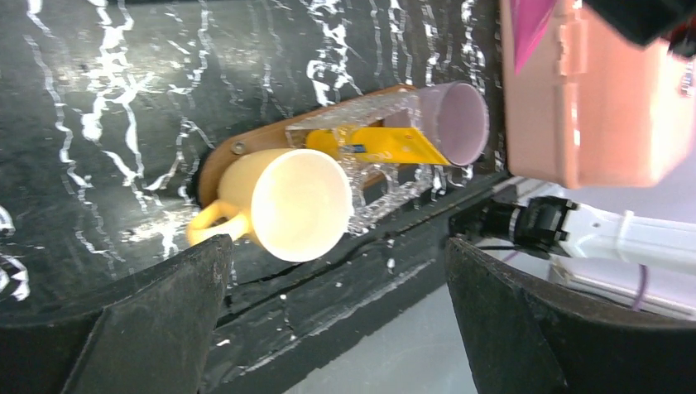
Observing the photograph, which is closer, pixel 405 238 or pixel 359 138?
pixel 359 138

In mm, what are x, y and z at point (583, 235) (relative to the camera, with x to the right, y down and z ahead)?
(312, 51, 474)

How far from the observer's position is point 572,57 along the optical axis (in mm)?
505

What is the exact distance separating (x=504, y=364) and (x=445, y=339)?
1.856ft

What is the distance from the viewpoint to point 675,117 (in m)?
0.500

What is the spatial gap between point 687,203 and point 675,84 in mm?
278

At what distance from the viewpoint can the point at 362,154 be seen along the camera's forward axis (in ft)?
0.965

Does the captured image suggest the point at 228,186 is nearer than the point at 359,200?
Yes

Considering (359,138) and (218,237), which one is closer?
(218,237)

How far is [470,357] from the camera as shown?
120 millimetres

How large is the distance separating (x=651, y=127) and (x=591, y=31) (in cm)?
15.1

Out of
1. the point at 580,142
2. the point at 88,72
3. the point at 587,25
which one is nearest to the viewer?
the point at 88,72

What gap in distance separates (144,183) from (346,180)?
0.176 meters

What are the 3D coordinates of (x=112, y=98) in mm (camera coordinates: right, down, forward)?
(-189, -78, 281)

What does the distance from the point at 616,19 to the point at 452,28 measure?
14.70 inches

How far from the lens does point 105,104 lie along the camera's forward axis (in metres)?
0.278

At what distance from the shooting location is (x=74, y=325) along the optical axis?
0.200 feet

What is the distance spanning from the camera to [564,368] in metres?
0.071

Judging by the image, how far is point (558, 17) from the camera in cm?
50.2

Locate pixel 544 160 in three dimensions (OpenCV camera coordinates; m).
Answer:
(0.321, -0.059, 0.588)

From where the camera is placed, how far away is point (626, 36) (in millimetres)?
179

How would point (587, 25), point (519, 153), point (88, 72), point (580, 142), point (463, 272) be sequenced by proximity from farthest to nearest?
point (519, 153)
point (580, 142)
point (587, 25)
point (88, 72)
point (463, 272)

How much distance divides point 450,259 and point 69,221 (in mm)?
290
